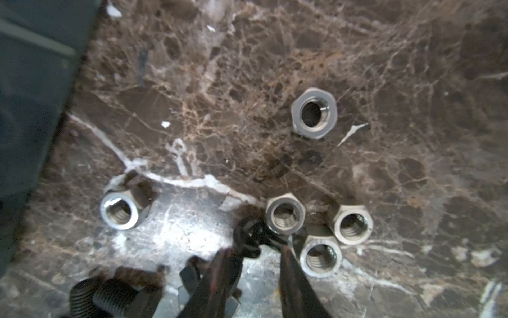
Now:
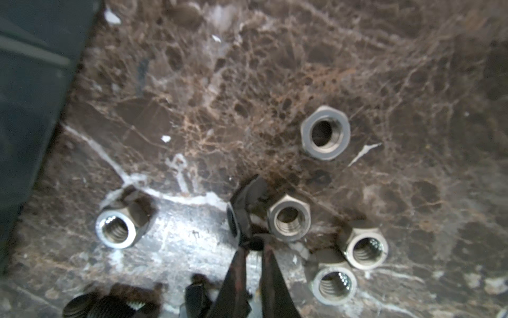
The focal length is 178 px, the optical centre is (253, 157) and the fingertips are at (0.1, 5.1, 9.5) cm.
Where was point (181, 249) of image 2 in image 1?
[181, 231]
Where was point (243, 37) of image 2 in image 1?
[235, 26]
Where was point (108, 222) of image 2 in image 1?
[112, 204]
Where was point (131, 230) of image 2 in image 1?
[134, 211]
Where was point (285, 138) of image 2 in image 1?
[277, 121]
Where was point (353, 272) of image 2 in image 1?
[340, 247]
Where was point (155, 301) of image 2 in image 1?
[157, 283]
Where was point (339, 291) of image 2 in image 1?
[326, 265]
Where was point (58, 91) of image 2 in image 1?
[63, 82]
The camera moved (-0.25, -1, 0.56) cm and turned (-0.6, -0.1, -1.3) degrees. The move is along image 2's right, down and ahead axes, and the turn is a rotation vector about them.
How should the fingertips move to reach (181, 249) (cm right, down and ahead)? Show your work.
Match in image 1: (181, 231)
Lens distortion: small
Without the rotation = (181, 231) rotated by (0.6, 0.1, 1.3) degrees = (180, 227)
Shift in y = 227 - 249 = -22 px
Pixels from centre = 227 - 157 = 70 px
Depth = (focal length × move down - pixels from centre × move ahead) / shift = (178 × (-1) - 70 × 0.56) / (-22) = (-178 - 39.2) / (-22) = -217.2 / (-22) = 9.9 cm
Right of the camera ≈ -4.0 cm
Down from the camera ≈ 4.8 cm
Offset = (right, down, depth) - fingertips = (-4.0, 4.8, 9.9) - (0.1, 5.1, 9.5) = (-4.1, -0.3, 0.4) cm
If I closed now, would that point be between the fingertips? maybe
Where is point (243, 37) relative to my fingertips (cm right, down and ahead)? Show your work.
Match in image 1: (235, 26)
Lens distortion: small, but non-square pixels can throw off triangulation
Depth by eye ≈ 8.3 cm
Right of the camera ≈ -0.5 cm
Down from the camera ≈ -5.2 cm
Offset = (right, down, depth) - fingertips = (-0.5, -5.2, 8.3) - (0.1, 5.1, 9.5) = (-0.6, -10.3, -1.2) cm
If I closed now, would that point be between the fingertips? no
